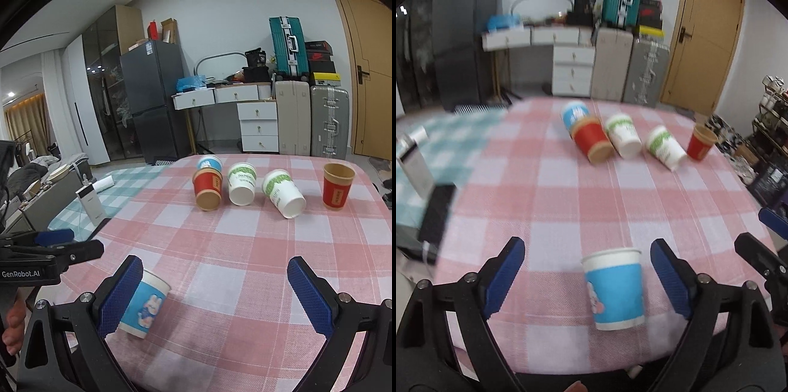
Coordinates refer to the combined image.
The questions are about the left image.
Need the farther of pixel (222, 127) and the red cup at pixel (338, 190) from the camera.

Pixel (222, 127)

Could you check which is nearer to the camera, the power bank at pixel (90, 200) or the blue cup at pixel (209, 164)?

The blue cup

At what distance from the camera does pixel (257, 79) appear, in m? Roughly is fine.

1.42m

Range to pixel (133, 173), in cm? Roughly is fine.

105cm

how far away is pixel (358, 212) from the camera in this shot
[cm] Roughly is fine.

28cm

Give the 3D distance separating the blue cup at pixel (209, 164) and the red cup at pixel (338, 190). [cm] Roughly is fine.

32cm

